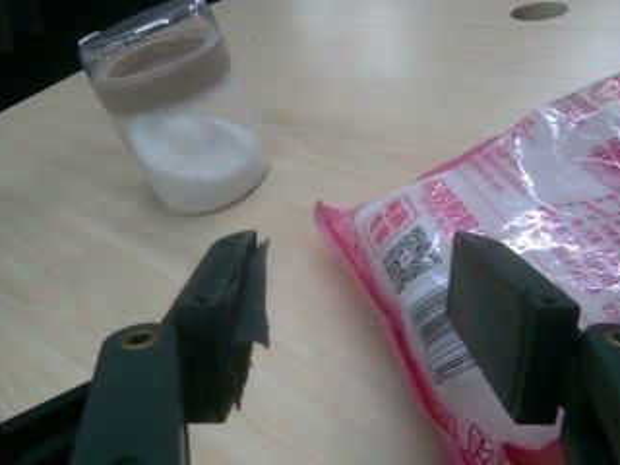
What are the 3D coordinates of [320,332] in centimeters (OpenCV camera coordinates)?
(0.5, 4.5, 19.2)

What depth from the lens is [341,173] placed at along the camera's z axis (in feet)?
0.905

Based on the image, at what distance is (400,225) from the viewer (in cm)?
16.6

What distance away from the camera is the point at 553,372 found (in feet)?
0.220

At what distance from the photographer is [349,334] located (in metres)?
0.187

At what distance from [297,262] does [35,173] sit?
0.299 meters

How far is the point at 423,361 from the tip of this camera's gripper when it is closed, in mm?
47

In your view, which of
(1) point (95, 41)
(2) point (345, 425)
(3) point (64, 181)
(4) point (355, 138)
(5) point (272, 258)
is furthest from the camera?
(3) point (64, 181)

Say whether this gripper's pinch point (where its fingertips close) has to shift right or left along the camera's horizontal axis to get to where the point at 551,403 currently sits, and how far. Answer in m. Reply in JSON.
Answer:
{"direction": "right", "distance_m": 0.030}

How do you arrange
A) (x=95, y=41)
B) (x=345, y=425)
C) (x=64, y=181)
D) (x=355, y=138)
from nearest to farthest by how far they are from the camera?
1. (x=345, y=425)
2. (x=95, y=41)
3. (x=355, y=138)
4. (x=64, y=181)

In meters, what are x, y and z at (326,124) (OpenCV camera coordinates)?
(0.013, -0.084, 0.327)

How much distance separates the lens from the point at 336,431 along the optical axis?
0.518ft

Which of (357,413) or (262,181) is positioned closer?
(357,413)

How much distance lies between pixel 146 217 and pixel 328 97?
0.181m

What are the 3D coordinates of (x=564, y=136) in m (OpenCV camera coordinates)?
(0.100, -0.038, 0.164)

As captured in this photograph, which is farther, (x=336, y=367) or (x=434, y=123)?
(x=434, y=123)

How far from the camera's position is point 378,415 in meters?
0.159

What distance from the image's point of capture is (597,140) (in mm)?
158

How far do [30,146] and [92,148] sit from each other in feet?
0.304

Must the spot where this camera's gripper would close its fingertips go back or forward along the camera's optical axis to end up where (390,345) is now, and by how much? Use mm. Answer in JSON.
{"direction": "forward", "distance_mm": 54}

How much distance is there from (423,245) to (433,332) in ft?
0.110

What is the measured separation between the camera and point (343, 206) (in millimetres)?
251

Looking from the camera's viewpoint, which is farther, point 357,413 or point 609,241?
point 357,413

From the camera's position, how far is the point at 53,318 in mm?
239

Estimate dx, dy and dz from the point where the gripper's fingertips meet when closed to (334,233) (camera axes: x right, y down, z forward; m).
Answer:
(0.002, -0.006, 0.099)

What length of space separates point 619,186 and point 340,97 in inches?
9.83

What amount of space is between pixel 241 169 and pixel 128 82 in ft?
0.266
